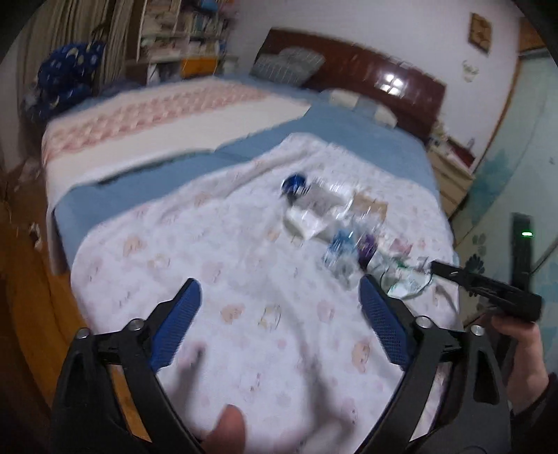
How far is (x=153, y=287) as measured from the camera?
0.18 meters

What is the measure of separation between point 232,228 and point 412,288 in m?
0.28

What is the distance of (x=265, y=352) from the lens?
16.2 centimetres

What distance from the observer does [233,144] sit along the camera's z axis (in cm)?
53.5

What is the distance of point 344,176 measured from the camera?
0.53 metres

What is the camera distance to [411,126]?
4.573 feet

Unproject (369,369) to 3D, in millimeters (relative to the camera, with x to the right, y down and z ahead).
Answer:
(86, 138, 156)

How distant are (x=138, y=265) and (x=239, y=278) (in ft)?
0.39

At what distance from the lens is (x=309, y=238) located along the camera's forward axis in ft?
1.07

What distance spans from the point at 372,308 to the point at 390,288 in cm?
20.0

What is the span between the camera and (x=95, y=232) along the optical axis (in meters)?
0.19

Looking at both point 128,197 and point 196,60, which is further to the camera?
point 196,60

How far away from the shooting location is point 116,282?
0.539ft

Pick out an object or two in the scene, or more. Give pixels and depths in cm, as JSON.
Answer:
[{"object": "dark headboard", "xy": [376, 77], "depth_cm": 136.2}]

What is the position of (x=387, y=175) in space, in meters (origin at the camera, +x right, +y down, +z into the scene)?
(0.350, -0.157, 0.618)

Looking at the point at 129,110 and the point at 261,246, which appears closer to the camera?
the point at 261,246

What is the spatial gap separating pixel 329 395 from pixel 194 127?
69.5cm
